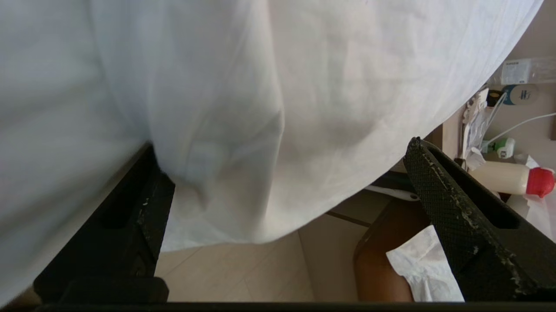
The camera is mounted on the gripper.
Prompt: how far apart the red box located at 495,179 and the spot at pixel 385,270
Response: no red box in this image

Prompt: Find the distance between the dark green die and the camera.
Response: not visible

